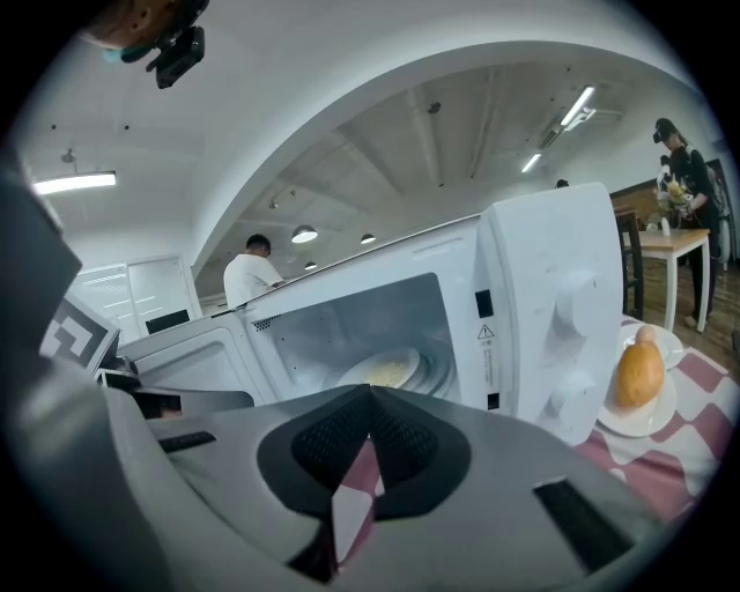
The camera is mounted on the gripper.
Q1. Can you tell how far the plate at (389, 371) is from the camera?
A1. 28 cm

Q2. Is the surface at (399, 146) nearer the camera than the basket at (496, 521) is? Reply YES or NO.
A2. I can't tell, because I don't see any basket.

Q3. Compute the depth of the surface at (308, 216) in camera coordinates.
A3. 359 cm

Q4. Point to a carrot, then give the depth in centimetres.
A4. There isn't a carrot in this view.

